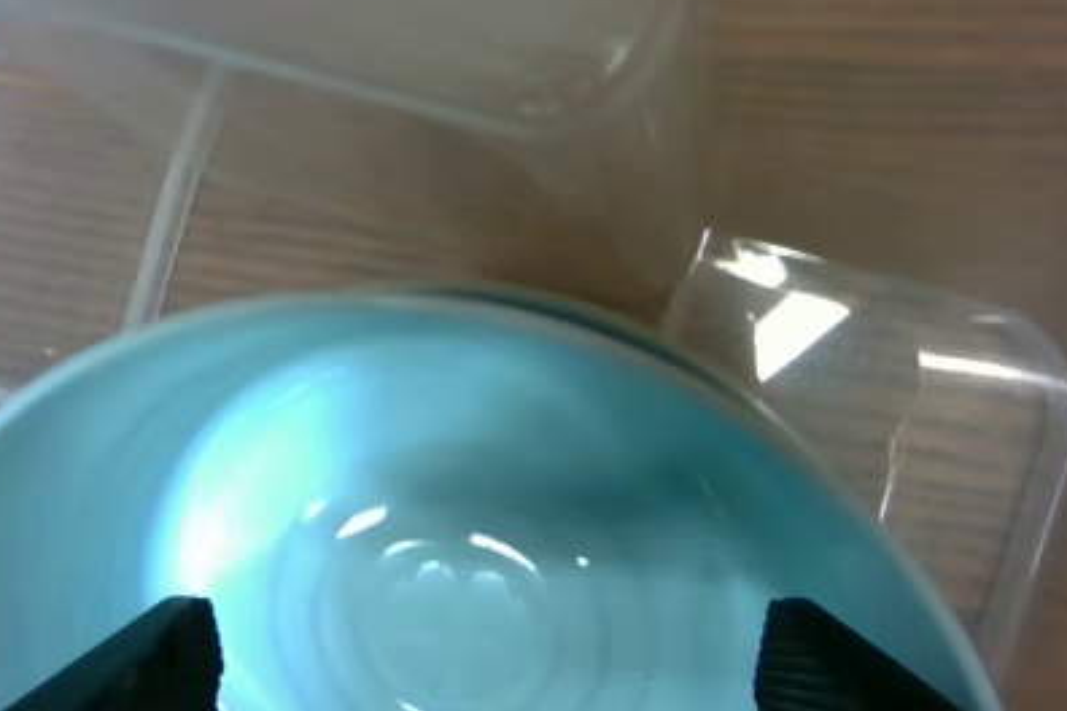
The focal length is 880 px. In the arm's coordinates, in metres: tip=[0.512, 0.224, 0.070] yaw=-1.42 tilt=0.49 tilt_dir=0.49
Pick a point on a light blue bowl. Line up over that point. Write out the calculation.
Light blue bowl: pixel (502, 615)
Where the gripper would land: (519, 570)
Gap right in the picture ≈ -0.003 m
Gap up in the picture ≈ -0.007 m
Picture right, in the arm's axes = (cos(yaw), sin(yaw)) = (cos(-1.42), sin(-1.42)) = (0.150, -0.989)
Picture up, in the arm's axes = (-sin(yaw), cos(yaw)) = (0.989, 0.150)
Move = gap right × picture right + gap up × picture up = -0.003 × (0.150, -0.989) + (-0.007) × (0.989, 0.150) = (-0.007, 0.002) m
Goal = tip + move = (0.512, 0.224) + (-0.007, 0.002) = (0.505, 0.226) m
Length of the move = √((-0.007)² + 0.002²) = 0.007 m
Already lined up (within 0.02 m)? 0.007 < 0.02, so yes
